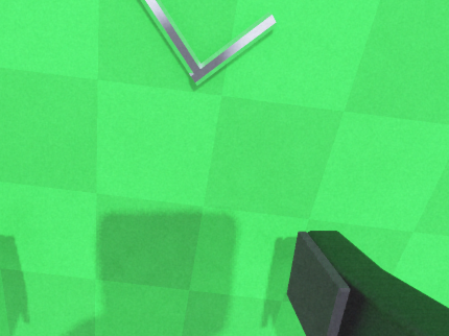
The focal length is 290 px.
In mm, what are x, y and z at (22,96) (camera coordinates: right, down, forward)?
(-57, -20, 76)

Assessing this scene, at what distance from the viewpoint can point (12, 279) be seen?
0.094 metres

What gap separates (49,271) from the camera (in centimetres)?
9.5

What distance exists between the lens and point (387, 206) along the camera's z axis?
100mm

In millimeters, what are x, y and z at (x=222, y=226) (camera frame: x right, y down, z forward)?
(-1, 19, 96)

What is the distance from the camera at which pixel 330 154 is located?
9.2cm

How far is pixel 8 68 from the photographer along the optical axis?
0.240 ft

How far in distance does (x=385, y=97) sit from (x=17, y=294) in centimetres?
13.7

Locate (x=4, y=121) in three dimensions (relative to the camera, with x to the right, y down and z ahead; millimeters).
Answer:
(-64, -14, 77)

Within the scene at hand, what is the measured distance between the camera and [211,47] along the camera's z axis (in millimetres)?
78

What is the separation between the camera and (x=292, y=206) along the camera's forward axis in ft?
0.316

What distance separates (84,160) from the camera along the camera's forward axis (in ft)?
0.274

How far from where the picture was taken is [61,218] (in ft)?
0.291

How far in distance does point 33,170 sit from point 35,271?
0.039 meters
